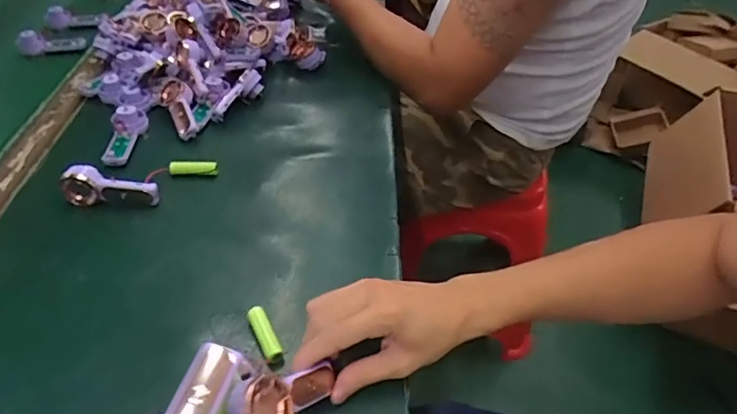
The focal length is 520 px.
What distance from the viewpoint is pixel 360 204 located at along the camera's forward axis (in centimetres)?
55.8

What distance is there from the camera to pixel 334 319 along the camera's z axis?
38.0 cm

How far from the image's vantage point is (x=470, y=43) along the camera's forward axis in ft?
2.13

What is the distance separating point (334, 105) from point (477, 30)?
0.678 feet

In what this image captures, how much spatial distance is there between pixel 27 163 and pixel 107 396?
268 mm

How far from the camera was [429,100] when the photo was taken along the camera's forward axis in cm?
77.1

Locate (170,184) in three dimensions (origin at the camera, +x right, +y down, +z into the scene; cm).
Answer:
(-21.0, -2.4, 55.6)

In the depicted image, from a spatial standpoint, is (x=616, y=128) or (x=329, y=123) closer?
(x=329, y=123)

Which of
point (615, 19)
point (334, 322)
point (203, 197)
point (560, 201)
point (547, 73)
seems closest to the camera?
point (334, 322)

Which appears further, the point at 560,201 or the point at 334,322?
the point at 560,201

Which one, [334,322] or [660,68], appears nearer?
[334,322]

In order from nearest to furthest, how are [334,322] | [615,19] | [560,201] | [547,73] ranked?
1. [334,322]
2. [615,19]
3. [547,73]
4. [560,201]

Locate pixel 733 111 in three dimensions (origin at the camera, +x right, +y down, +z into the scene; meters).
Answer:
(0.954, -0.251, 1.372)

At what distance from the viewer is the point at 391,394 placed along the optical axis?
0.40m

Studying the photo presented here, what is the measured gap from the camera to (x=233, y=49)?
716 mm

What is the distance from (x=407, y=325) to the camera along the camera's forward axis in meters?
0.38

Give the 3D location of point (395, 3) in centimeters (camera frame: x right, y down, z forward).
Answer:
(7.6, -57.8, 149.0)

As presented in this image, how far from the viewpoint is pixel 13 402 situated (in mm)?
507

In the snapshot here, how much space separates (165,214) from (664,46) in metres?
1.71

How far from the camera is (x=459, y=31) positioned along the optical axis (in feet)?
2.12

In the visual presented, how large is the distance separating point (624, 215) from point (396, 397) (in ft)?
5.12

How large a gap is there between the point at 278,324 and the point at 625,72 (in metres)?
1.68

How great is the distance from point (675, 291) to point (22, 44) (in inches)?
34.15
